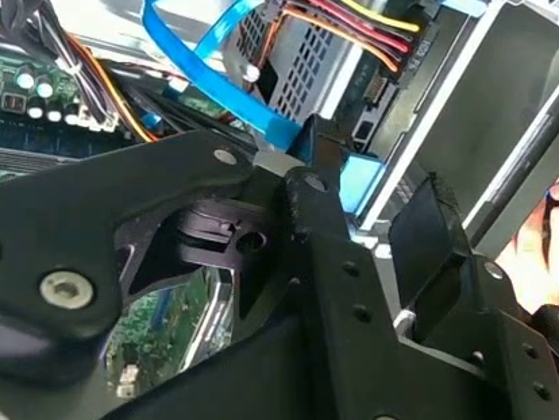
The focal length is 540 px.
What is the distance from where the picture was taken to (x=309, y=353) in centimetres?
7.7

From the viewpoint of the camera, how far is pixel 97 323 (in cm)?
6.6

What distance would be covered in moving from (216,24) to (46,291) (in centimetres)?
20.5

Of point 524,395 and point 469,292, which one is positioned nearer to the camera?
point 524,395

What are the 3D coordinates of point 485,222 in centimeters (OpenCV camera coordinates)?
(9.1, 0.5, 23.0)

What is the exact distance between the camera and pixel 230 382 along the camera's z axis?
70 millimetres

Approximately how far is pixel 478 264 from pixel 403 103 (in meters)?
0.10

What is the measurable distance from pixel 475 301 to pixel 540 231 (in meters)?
0.41

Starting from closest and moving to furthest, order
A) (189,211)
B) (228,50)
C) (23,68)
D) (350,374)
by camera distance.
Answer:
1. (350,374)
2. (189,211)
3. (23,68)
4. (228,50)

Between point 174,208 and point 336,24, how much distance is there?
0.347ft

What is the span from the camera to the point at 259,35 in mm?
259

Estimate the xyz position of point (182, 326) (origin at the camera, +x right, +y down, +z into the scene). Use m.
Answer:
(-0.065, 0.079, 0.375)

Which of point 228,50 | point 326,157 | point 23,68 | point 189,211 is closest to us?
point 189,211

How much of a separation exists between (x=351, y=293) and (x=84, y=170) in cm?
4.7

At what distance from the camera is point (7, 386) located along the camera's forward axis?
2.54 inches

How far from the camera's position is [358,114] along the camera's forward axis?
0.647 feet

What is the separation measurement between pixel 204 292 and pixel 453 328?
258 mm

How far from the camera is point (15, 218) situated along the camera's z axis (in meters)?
0.07

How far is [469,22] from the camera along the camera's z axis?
186 mm

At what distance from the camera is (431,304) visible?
0.390ft

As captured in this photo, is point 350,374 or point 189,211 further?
point 189,211

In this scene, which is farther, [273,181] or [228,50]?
[228,50]

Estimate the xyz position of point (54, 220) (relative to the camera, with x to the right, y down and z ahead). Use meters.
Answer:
(-0.031, 0.001, 0.078)
